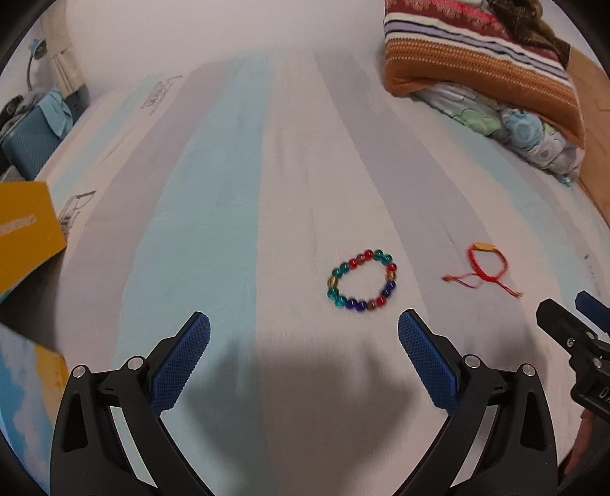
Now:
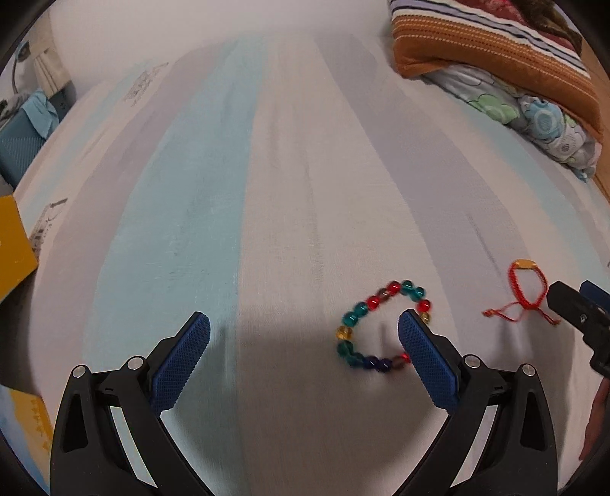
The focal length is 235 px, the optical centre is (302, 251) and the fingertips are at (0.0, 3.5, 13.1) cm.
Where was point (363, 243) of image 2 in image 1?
[347, 225]
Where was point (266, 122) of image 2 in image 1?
[274, 135]
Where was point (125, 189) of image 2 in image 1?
[156, 188]
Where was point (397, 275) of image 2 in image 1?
[371, 246]
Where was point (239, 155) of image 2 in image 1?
[253, 162]
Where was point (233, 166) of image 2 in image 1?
[249, 171]
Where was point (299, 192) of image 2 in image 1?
[301, 192]
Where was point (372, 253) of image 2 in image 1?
[353, 231]
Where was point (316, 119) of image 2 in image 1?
[314, 134]
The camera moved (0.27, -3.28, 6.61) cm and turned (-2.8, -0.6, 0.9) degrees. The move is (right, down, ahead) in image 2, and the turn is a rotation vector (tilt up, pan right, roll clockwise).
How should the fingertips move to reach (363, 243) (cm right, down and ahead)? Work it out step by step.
Same point in image 1: (347, 225)
Lens distortion: small
Without the rotation = (347, 225) rotated by (2.8, 0.6, -0.9) degrees = (349, 213)
Parallax in y = 213 - 243 = -30 px
Pixels from centre = 213 - 251 = -38 px
Depth = (focal length * move down - pixels from centre * move ahead) / parallax = (235 * (-3.28) - (-38) * 6.61) / (-30) = (-770.8 - (-251.18)) / (-30) = -519.62 / (-30) = 17.3 cm
Right of the camera = (x - centre x) * depth / focal length = (363 - 302) * 17.3 / 235 = 4.5 cm
Down from the camera = (y - centre y) * depth / focal length = (243 - 251) * 17.3 / 235 = -0.6 cm
Offset = (right, down, depth) - fingertips = (4.5, -0.6, 17.3) - (0.0, 3.5, 13.1) = (4.5, -4.1, 4.2) cm
Would the fingertips close on that exact spot? no
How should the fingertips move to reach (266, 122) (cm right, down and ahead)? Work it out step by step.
Same point in image 1: (274, 135)
Lens distortion: too large to triangulate
Depth by eye ~ 27.4 cm
Right of the camera ~ -4.8 cm
Down from the camera ~ -16.9 cm
Offset = (right, down, depth) - fingertips = (-4.8, -16.9, 27.4) - (0.0, 3.5, 13.1) = (-4.8, -20.4, 14.3) cm
Would the fingertips close on that exact spot? no
